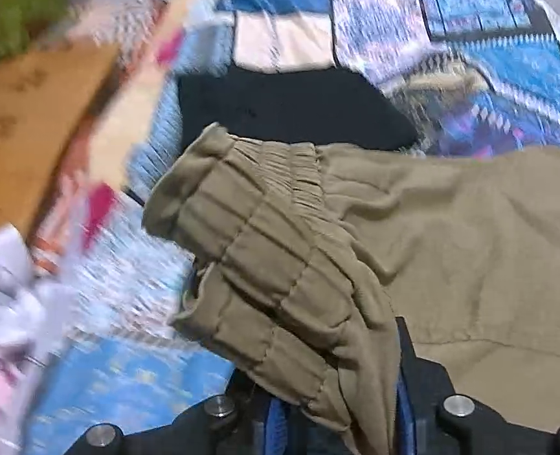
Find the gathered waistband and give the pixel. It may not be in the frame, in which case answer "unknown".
(274, 280)

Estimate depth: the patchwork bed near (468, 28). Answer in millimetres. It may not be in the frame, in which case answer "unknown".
566mm.

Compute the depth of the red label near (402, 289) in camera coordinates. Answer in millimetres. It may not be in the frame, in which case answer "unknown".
unknown

